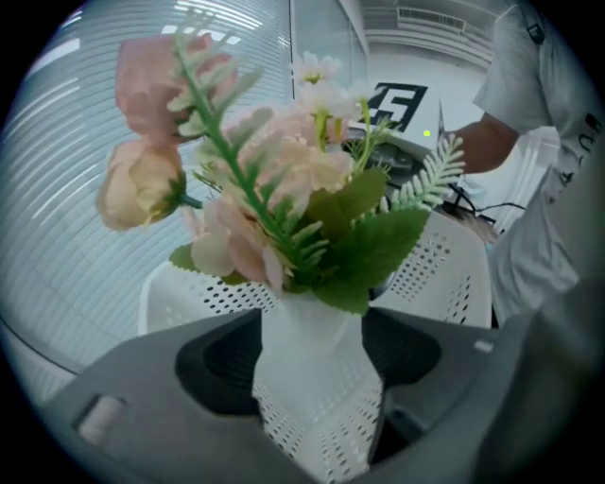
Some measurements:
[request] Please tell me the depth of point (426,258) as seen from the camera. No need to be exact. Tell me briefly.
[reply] I'd say 222 mm.
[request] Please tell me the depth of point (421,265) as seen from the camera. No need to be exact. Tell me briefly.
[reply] I'd say 234 mm.
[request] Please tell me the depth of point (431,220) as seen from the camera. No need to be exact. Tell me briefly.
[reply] I'd say 198 mm.
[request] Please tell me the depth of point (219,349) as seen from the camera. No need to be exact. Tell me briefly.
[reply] I'd say 43 mm.
